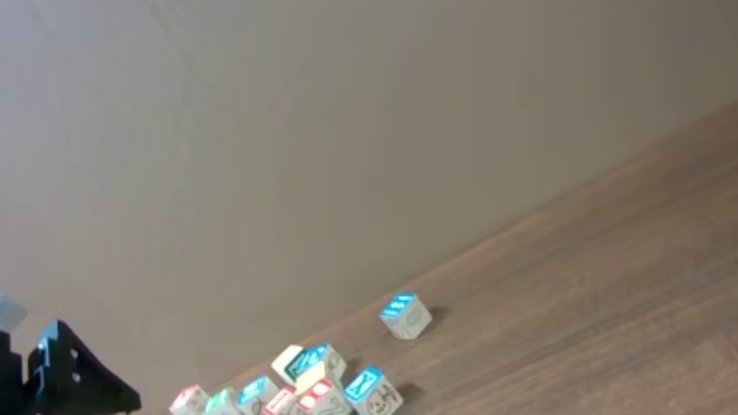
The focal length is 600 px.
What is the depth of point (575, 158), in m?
0.60
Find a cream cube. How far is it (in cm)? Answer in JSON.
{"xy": [190, 402], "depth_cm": 66.6}
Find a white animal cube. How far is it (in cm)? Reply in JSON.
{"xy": [371, 391], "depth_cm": 45.9}
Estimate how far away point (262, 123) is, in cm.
59.2
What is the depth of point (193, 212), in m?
0.64
